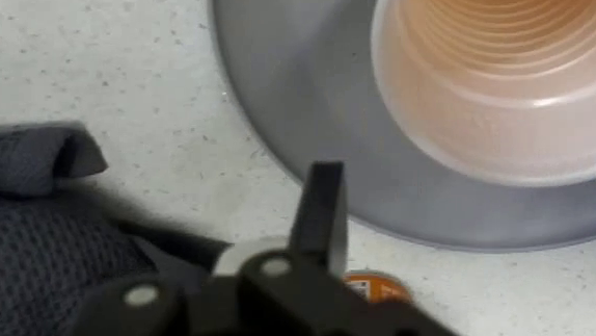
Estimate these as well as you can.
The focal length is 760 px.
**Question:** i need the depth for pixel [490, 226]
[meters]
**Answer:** About 0.378 m from the camera.

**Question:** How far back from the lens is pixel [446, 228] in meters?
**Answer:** 0.380 m.

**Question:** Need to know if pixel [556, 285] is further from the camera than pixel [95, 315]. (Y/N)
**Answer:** Y

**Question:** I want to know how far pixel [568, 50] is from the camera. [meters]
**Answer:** About 0.237 m from the camera.

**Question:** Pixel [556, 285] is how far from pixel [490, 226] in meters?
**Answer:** Somewhere around 0.073 m.

